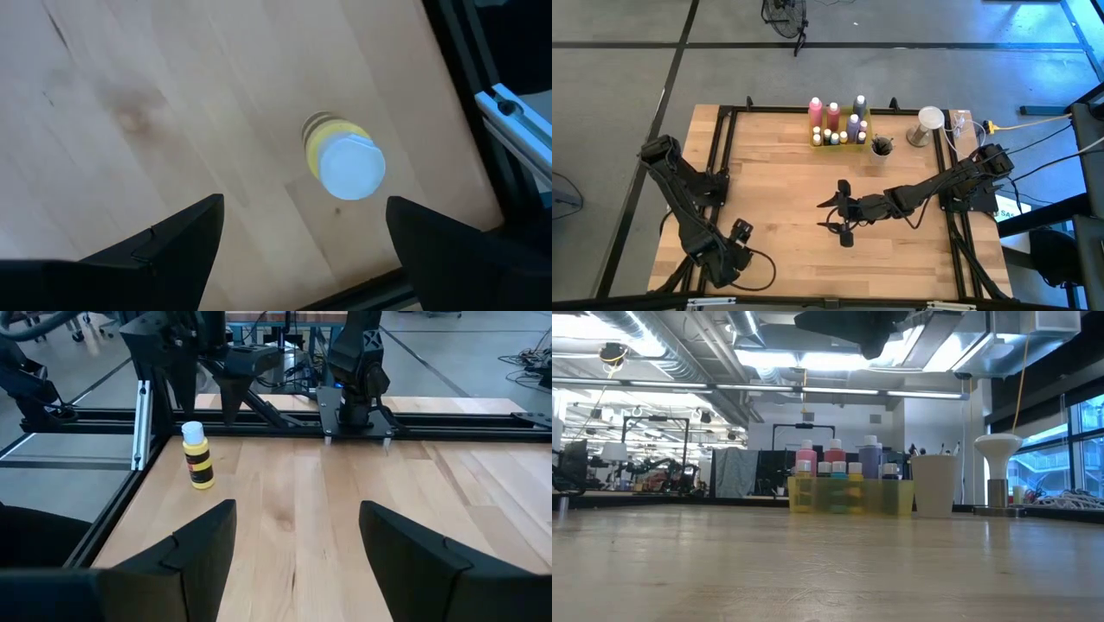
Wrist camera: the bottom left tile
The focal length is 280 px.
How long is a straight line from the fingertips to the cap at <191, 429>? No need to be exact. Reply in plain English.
The gap from the gripper tips to the cap at <191, 429> is around 29 centimeters.
